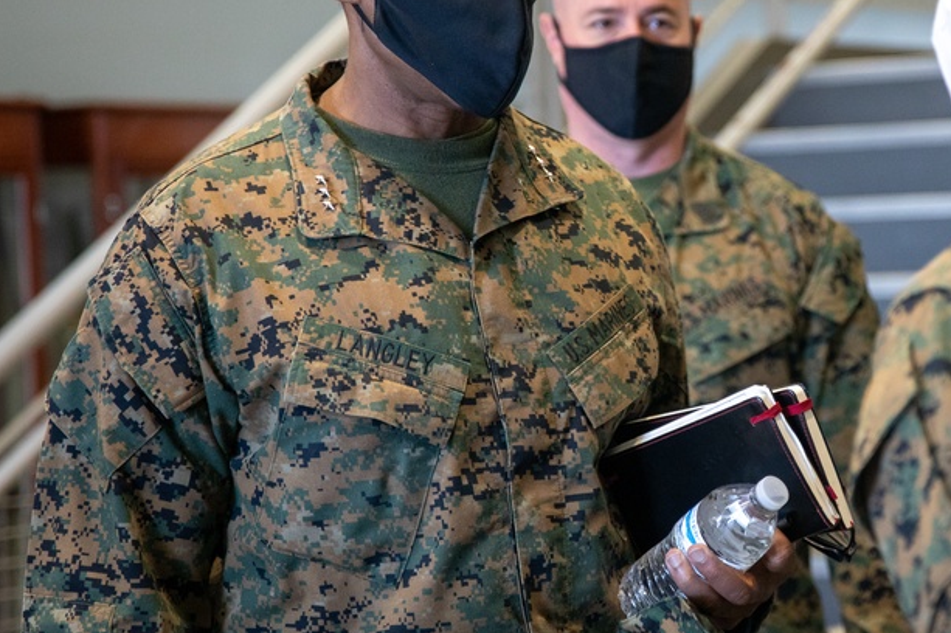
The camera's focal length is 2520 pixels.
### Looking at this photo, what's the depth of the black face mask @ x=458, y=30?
approximately 7.2 feet

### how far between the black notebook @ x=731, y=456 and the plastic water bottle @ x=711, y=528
approximately 0.2 feet

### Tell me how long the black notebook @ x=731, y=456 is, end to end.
approximately 0.7 feet

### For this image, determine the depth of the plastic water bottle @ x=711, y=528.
approximately 7.0 feet

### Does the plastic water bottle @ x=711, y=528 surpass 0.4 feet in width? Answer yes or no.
no

